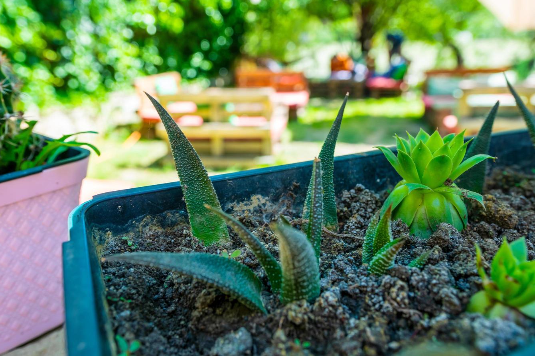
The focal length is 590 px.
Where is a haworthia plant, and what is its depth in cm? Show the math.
Position in the image: (206, 272)
Endpoints: (106, 257), (261, 288)
Size in pixels = √((261 − 106)² + (288 − 257)²) = 158 px
True size ≈ 5.4 cm
Distance from the camera = focal length × true size / size in pixels = 590 × 5.4 / 158 = 20.2 cm
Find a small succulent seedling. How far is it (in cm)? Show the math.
Position in the image: (194, 184)
Endpoints: (147, 93), (216, 242)
Size in pixels = √((216 − 147)² + (242 − 93)²) = 164 px
True size ≈ 6.6 cm
Distance from the camera = focal length × true size / size in pixels = 590 × 6.6 / 164 = 23.7 cm
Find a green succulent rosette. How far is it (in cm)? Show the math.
Position in the image: (430, 181)
Endpoints: (425, 236), (436, 130)
Size in pixels = √((436 − 425)² + (236 − 130)²) = 107 px
True size ≈ 4.4 cm
Distance from the camera = focal length × true size / size in pixels = 590 × 4.4 / 107 = 24.3 cm
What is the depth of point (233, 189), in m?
0.254
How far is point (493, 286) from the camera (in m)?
0.200
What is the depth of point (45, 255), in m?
0.289
